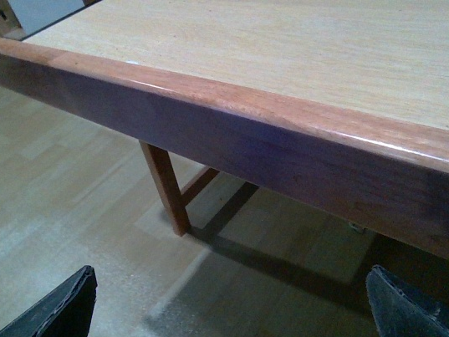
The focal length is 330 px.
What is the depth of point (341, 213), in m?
0.153
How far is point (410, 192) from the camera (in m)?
0.123
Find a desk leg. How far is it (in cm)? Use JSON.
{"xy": [160, 163], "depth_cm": 81.7}
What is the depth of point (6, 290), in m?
0.986
